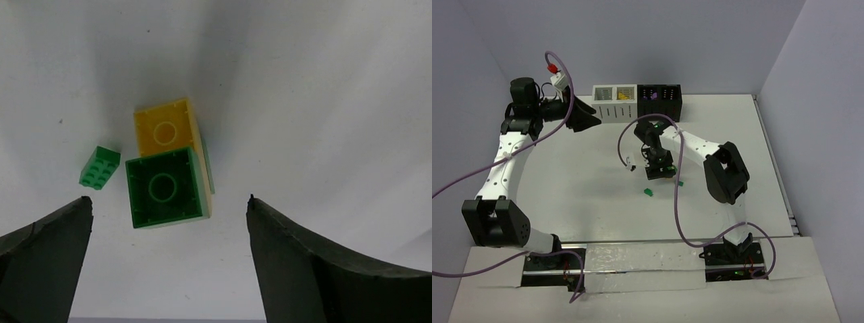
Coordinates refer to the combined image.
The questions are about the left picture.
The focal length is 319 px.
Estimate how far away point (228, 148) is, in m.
0.20
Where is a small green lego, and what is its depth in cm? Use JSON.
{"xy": [100, 167], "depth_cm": 19.7}
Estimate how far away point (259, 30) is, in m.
0.14
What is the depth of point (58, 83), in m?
0.16
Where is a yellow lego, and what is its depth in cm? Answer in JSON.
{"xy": [165, 128], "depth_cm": 16.5}
